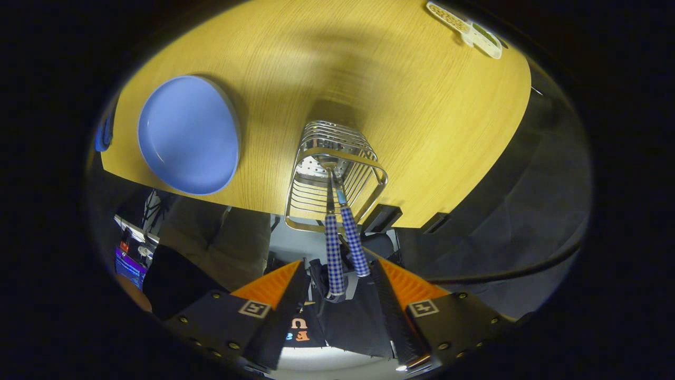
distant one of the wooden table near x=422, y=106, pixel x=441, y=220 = pixel x=441, y=220
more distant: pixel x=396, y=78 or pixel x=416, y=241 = pixel x=416, y=241
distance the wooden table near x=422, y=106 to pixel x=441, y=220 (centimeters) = 31.9
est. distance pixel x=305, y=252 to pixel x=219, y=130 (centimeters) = 156.0
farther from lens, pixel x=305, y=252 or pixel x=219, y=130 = pixel x=305, y=252
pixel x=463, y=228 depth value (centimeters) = 65.0
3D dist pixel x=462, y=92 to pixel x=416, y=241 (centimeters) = 101.8
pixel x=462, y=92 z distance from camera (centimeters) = 15.2
